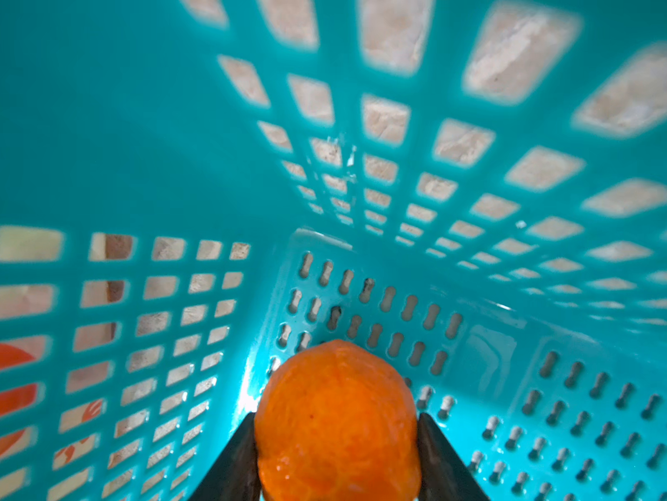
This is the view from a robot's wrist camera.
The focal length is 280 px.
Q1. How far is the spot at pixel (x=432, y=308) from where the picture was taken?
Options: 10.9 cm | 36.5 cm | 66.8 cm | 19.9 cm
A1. 10.9 cm

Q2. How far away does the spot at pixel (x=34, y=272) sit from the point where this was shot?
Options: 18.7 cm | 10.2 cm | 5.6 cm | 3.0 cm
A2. 5.6 cm

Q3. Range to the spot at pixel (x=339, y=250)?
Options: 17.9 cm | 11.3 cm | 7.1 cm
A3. 11.3 cm

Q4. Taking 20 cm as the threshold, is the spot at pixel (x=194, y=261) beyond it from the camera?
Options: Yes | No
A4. No

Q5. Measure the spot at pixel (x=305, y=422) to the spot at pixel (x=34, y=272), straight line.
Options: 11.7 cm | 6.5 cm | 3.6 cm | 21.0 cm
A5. 6.5 cm

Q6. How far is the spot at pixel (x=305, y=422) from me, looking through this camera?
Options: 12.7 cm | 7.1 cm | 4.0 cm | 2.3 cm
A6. 7.1 cm

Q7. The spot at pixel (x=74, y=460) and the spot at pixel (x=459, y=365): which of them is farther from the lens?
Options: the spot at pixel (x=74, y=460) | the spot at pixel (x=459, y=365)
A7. the spot at pixel (x=459, y=365)

